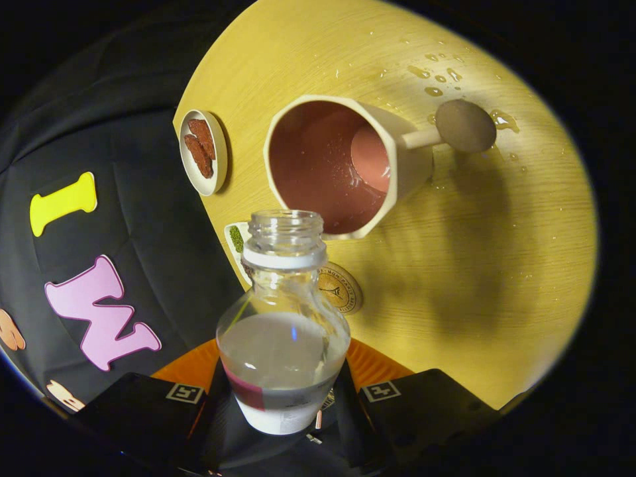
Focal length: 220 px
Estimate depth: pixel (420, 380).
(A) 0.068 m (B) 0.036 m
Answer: A
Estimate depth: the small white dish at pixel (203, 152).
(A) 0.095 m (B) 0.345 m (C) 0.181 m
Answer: B
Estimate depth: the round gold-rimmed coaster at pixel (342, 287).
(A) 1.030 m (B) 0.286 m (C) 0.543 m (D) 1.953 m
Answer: B
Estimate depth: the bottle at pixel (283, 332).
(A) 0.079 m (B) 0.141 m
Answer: A
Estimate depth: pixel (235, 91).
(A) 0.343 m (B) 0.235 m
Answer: B
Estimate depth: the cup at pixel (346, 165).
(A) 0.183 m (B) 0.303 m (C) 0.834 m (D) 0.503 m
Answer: A
